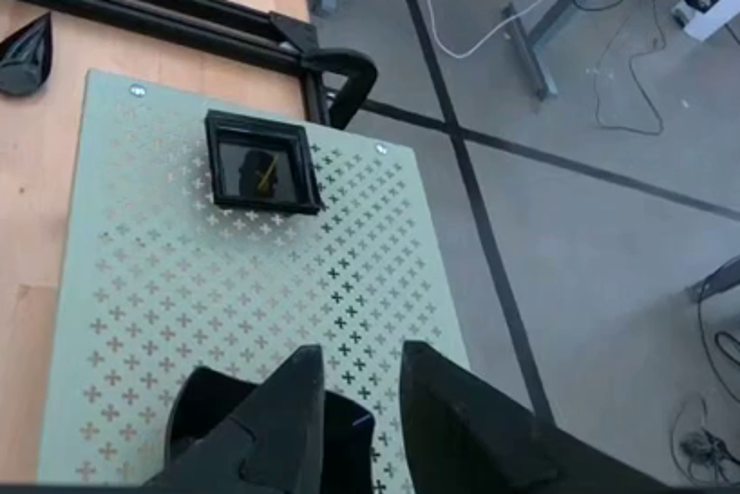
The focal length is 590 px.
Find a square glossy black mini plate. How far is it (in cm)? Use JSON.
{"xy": [257, 147], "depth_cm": 35.1}
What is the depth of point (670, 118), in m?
3.219
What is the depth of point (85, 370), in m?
0.255
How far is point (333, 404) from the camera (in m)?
0.256
